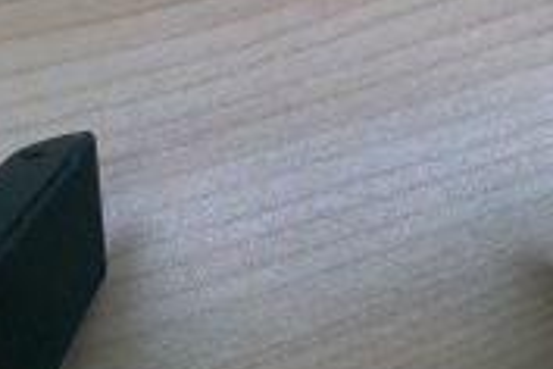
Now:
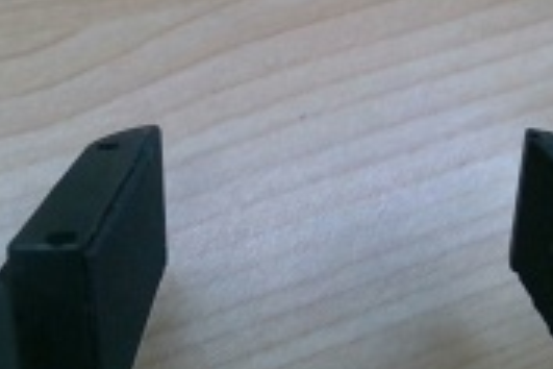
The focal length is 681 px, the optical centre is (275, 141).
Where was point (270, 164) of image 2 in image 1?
[448, 31]
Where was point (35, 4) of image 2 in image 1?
out of view
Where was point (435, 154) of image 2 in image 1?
out of view
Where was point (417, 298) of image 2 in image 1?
out of view
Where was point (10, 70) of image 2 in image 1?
out of view
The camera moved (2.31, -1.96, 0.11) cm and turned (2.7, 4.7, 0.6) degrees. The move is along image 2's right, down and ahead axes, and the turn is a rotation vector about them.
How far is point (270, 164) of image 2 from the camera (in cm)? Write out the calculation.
Same point in image 1: (448, 31)
Lens distortion: small
Corrected for the turn = (448, 31) rotated by (-2.7, -4.7, -0.6) degrees = (388, 64)
Disparity in x = 388 - 270 = 118 px
Pixels from centre = 388 - 275 = 113 px
Depth = (focal length · move right - pixels from centre · move ahead) / disparity = (681 · 2.31 - 113 · 0.11) / 118 = (1573.11 - 12.43) / 118 = 1560.68 / 118 = 13.2 cm
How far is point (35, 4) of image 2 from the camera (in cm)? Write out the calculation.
Same point in image 1: out of view, so can't triangulate
Estimated depth ≈ 14.9 cm
